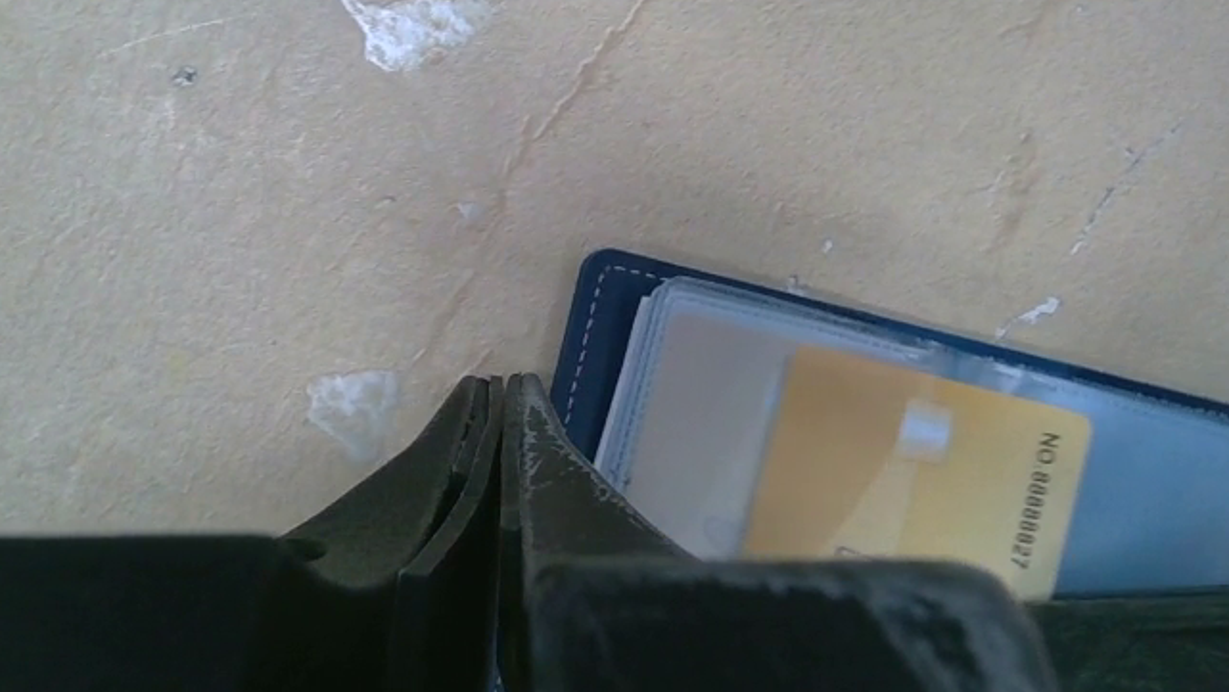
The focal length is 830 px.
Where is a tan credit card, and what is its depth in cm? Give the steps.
Pixel: (921, 466)
Edges: (768, 447), (1071, 516)
Size in pixels = sqrt((1071 - 768)^2 + (516 - 447)^2) = 311 px
Physical size: about 5.8 cm
Depth = focal length * physical size / size in pixels = 830 * 5.8 / 311 = 15.5 cm
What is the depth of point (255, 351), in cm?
14.7
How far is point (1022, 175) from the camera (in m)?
0.165
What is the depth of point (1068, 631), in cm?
13.6
